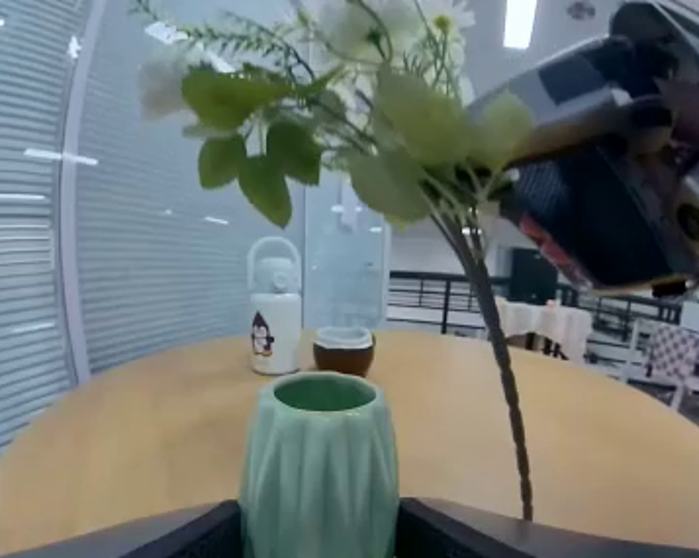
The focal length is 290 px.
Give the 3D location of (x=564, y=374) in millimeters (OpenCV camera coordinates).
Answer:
(431, 164, 507)

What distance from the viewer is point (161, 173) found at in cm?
69.6

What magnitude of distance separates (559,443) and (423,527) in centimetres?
30.6

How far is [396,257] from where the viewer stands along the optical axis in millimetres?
4390

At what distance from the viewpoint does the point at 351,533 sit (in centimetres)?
5.4

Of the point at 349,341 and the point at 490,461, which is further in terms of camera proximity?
the point at 349,341

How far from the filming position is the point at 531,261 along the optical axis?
8.000ft

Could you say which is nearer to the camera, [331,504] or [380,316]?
[331,504]

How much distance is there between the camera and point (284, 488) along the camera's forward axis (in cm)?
5.8

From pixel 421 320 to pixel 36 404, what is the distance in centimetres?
368.6

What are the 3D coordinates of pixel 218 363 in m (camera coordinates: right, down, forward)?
(-0.237, 0.145, 0.485)

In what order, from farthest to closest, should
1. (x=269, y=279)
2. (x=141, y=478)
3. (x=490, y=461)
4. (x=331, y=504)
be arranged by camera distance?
1. (x=269, y=279)
2. (x=490, y=461)
3. (x=141, y=478)
4. (x=331, y=504)

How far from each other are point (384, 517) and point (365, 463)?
0.020 meters

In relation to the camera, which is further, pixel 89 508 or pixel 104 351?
pixel 104 351

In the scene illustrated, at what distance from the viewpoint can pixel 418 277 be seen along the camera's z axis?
3.828 m

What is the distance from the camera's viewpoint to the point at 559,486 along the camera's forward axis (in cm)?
18.7

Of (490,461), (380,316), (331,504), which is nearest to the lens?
(331,504)

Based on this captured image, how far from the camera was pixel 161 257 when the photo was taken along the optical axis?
0.695m

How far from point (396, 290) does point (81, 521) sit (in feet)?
12.857

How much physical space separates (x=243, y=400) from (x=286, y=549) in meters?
0.321

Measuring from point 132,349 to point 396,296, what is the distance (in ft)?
11.583

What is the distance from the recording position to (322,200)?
5.410 feet

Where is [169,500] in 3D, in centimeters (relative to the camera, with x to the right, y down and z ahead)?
(-12.9, 15.3, 14.8)
